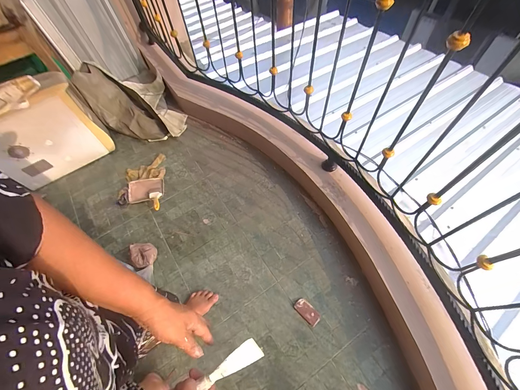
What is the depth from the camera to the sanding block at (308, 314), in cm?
102.2
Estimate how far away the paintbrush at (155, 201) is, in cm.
125.7
